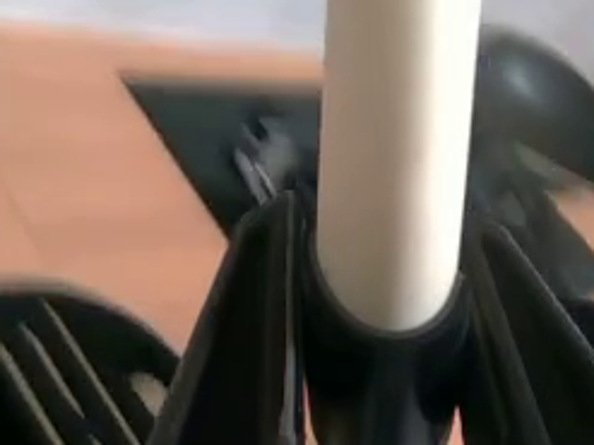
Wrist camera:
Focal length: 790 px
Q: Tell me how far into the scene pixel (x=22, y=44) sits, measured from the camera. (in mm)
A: 752
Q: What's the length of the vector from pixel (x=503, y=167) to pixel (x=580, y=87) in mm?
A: 196
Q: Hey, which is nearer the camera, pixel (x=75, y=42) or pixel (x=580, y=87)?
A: pixel (x=75, y=42)
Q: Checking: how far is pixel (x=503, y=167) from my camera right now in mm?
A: 1044
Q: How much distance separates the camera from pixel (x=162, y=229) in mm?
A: 699
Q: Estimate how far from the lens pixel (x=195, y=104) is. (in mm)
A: 864
